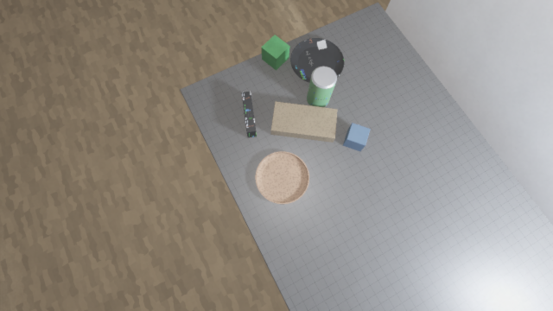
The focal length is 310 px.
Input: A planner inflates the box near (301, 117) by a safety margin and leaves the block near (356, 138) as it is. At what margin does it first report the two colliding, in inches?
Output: 1.1
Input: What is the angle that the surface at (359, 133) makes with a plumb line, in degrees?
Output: 90
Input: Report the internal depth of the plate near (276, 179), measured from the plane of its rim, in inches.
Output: 0.4
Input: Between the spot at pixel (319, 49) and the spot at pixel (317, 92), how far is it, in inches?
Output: 8.7
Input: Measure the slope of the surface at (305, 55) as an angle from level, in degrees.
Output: 1
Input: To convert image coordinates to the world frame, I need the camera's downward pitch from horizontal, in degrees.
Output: 72
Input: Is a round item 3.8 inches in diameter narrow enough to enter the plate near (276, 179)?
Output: Yes.
